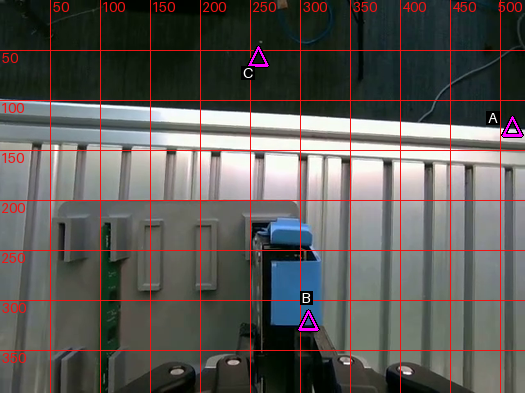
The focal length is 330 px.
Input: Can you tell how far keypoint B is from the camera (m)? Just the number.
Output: 0.127
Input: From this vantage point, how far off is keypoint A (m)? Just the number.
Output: 1.210
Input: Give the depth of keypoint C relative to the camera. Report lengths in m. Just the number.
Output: 1.168
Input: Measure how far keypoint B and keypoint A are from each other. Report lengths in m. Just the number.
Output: 1.461
